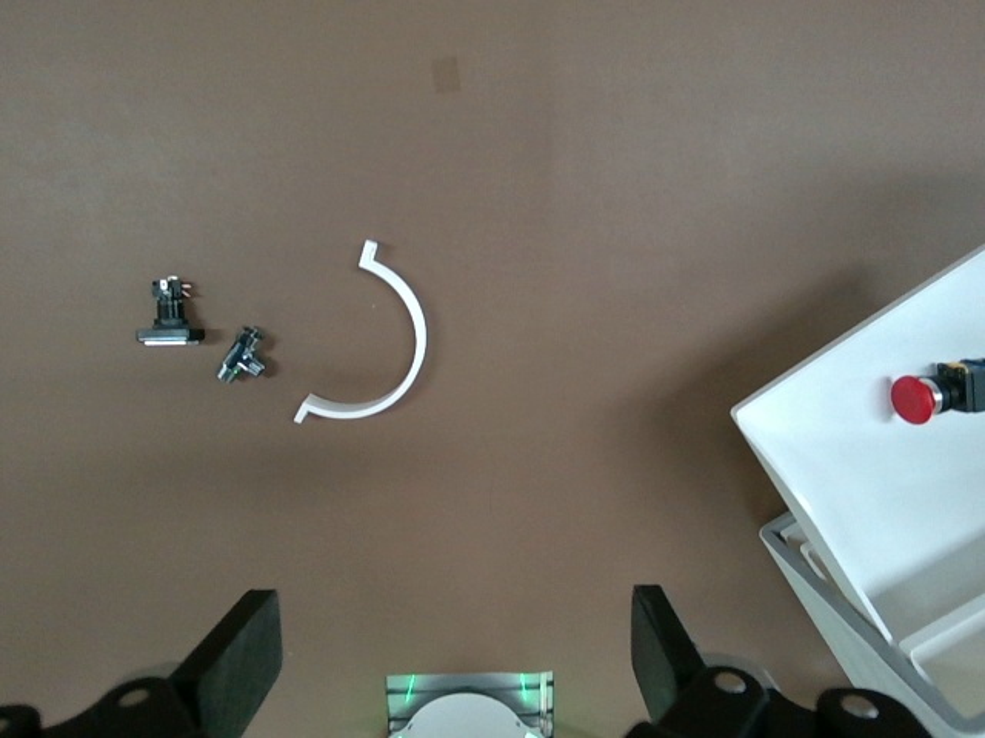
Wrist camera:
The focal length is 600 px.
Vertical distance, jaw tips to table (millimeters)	441
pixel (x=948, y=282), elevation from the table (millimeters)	144
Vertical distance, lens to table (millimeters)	586
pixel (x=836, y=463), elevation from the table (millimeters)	143
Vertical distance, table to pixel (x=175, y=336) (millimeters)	20
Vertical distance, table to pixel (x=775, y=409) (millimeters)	142
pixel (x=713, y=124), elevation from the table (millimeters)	0
